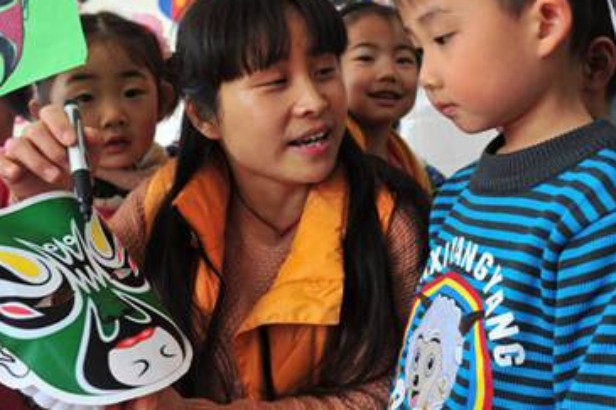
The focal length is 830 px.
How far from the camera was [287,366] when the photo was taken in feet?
3.40

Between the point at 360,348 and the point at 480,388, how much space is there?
251mm

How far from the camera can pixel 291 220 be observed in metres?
1.14

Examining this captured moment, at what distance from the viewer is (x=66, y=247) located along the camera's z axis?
0.85 m

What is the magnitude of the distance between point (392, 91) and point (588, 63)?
736 millimetres

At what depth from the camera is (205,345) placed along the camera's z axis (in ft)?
3.43

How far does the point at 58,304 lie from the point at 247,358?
0.30 m

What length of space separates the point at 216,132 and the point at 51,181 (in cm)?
25

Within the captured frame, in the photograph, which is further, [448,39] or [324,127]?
[324,127]

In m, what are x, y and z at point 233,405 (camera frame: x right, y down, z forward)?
(-0.08, 0.23, 0.96)

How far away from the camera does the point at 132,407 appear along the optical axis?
0.84 m

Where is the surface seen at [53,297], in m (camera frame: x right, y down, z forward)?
(-0.24, 0.09, 0.81)

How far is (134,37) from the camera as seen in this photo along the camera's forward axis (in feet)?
5.11

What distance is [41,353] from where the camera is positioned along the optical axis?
782mm

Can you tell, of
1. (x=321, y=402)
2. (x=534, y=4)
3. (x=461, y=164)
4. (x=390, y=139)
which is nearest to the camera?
(x=534, y=4)

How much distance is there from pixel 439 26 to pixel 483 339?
0.31 m

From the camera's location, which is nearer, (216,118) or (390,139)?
(216,118)

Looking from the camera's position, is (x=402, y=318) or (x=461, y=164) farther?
(x=461, y=164)

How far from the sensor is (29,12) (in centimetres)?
88

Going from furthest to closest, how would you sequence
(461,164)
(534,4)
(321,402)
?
1. (461,164)
2. (321,402)
3. (534,4)

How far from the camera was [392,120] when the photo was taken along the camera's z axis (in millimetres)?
1745

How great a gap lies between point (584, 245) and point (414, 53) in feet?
3.58

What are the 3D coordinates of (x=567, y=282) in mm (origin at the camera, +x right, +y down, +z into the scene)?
(232, 70, 731)
